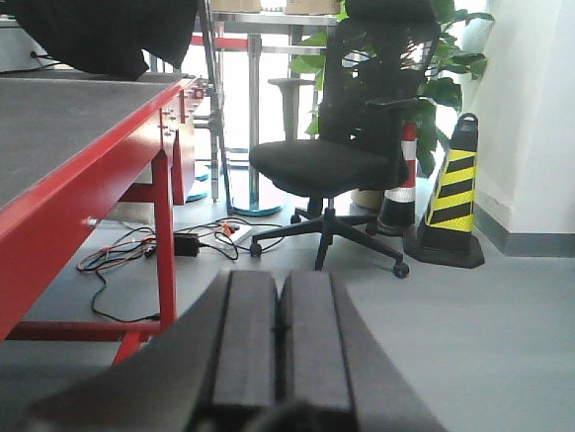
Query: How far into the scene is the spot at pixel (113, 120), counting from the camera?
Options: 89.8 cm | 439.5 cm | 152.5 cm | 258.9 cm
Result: 89.8 cm
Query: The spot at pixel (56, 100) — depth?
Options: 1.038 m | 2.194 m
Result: 1.038 m
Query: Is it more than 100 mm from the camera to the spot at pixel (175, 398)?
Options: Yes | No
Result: No
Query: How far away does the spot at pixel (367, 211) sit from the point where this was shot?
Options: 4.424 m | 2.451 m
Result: 2.451 m
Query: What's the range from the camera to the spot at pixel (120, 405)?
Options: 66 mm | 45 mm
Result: 66 mm
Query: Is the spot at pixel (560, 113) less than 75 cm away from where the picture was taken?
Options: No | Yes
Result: No
